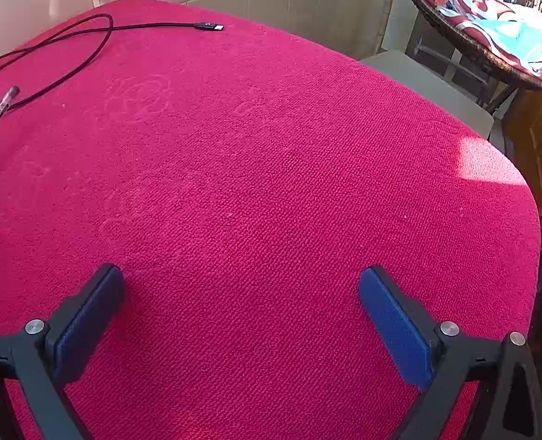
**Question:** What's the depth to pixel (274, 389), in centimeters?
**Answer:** Estimated at 9.5 centimeters.

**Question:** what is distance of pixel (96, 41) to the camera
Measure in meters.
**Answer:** Somewhere near 0.216 meters.

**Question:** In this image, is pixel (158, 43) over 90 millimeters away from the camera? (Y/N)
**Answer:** Y

